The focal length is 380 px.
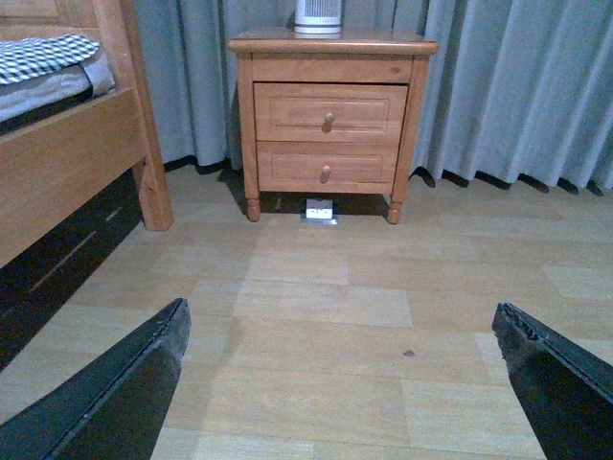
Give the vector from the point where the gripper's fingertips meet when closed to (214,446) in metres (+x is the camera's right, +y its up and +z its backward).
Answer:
(-0.151, -0.302, -0.482)

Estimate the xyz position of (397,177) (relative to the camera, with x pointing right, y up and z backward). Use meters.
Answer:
(0.237, 0.151, -1.000)

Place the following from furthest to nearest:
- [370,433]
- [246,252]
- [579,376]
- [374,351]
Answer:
[246,252], [374,351], [370,433], [579,376]

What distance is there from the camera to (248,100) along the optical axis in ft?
3.00

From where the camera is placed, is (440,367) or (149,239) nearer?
(440,367)

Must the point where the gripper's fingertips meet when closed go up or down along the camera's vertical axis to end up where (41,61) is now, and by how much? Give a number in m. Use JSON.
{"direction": "up", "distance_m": 0.325}

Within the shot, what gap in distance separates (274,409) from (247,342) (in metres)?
0.16

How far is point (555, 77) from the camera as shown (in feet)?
3.63

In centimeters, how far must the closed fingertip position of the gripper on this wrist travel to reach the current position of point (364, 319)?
73.6

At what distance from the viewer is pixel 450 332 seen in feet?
2.56

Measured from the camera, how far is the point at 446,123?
117.8 cm

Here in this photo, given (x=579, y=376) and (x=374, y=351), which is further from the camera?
(x=374, y=351)

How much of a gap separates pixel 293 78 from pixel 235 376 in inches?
25.79

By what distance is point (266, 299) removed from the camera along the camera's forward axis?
869 mm

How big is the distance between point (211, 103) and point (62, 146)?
0.62 meters

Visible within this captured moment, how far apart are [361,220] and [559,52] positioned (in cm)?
72.3

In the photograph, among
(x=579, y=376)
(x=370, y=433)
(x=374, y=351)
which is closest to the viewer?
(x=579, y=376)

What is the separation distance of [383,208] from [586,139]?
675 mm

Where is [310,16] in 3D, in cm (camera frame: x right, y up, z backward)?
(1.1, 51.3, -89.1)

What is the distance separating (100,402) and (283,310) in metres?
0.78

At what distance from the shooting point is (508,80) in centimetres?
111.3

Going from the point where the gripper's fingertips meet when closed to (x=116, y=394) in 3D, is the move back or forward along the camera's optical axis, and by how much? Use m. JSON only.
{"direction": "back", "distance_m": 0.033}

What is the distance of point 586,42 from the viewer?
1048 mm

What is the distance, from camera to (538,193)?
52.22 inches

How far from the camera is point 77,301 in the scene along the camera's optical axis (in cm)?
85.3

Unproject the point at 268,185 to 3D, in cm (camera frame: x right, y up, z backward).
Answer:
(-10.0, 13.4, -102.2)
